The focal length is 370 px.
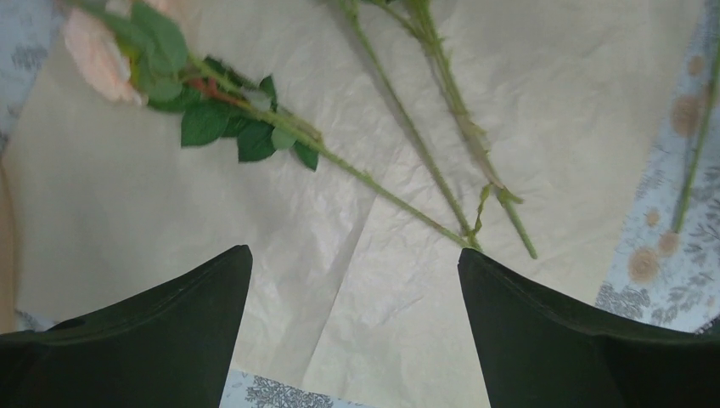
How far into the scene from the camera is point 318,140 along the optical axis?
0.309 metres

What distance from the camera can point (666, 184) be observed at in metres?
0.406

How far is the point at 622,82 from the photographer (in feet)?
1.262

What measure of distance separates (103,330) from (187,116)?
9.76 inches

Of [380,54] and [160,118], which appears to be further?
[380,54]

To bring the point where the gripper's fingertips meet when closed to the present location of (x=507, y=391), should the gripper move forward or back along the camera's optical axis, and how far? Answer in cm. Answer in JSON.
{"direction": "back", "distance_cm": 4.6}

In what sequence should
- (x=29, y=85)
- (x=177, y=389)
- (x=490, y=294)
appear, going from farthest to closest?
(x=29, y=85), (x=490, y=294), (x=177, y=389)

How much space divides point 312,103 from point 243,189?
0.093m

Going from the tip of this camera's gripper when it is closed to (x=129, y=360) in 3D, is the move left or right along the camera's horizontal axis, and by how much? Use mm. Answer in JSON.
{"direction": "left", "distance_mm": 43}

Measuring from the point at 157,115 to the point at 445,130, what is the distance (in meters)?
0.246

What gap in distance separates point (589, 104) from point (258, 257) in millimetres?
365

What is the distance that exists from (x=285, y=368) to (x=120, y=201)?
0.635 ft

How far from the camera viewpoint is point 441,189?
345 millimetres

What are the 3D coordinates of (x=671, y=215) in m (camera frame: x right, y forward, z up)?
(0.352, 0.410, -0.009)

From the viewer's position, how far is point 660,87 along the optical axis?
39.7cm

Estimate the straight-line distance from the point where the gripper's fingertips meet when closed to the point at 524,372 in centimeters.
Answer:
7.5

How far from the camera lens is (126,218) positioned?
0.935ft

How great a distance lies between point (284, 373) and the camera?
320 mm

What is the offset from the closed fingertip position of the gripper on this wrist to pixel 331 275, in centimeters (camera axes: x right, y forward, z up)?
(-2.5, 17.5, -4.2)

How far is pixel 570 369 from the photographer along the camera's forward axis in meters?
0.072

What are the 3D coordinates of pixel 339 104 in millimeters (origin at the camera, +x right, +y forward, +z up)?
(-20, 318, 90)

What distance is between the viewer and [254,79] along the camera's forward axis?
0.301m

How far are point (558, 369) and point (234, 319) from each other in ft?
0.339

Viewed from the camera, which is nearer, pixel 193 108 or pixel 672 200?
pixel 193 108

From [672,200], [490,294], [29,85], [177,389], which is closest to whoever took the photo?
[177,389]

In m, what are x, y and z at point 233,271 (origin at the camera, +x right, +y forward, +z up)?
(-0.045, 0.127, -0.022)
